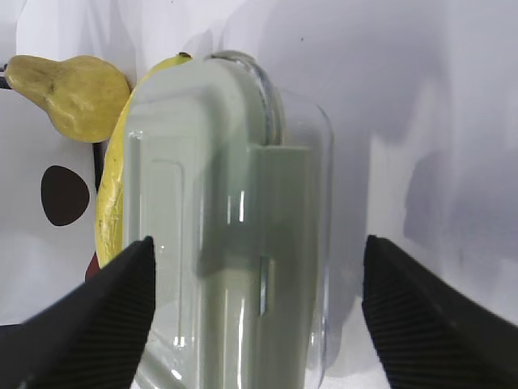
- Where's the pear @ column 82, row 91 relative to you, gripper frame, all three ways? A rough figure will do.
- Left by 13 cm, up by 1 cm and forward by 20 cm
